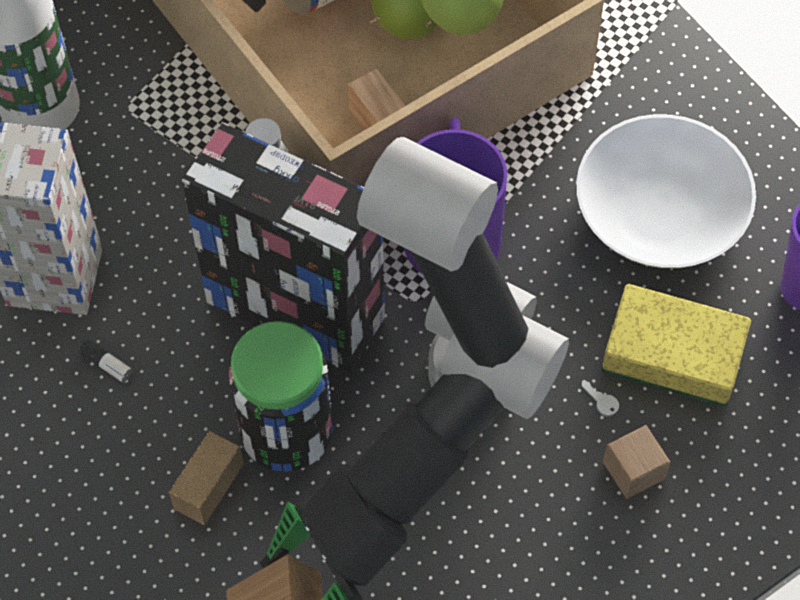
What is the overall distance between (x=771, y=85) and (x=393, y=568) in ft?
4.593

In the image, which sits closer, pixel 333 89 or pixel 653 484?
pixel 653 484

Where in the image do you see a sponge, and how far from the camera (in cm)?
(676, 345), 160.2 cm

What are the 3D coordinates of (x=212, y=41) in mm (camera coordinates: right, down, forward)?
(-174, -240, 1715)

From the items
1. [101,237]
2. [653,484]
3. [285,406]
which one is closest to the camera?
[285,406]

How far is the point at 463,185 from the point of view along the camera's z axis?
118.6 cm

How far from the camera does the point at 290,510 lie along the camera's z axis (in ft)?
4.582

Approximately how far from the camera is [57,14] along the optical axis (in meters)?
1.817

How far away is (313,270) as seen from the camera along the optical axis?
149.6 centimetres

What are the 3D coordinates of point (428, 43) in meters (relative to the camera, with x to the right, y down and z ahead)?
(0.028, -0.249, 1.795)

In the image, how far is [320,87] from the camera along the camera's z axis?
5.810 ft

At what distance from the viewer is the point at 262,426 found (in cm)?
150.4

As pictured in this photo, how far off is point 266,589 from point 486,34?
2.196 ft

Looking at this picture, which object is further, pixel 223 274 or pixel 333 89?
pixel 333 89

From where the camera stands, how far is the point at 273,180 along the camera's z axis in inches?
58.18

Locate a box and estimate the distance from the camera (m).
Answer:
[285,243], 1.480 m

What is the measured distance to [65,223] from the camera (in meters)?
1.545

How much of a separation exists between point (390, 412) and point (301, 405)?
0.149 m

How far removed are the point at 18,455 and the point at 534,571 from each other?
45.5 cm
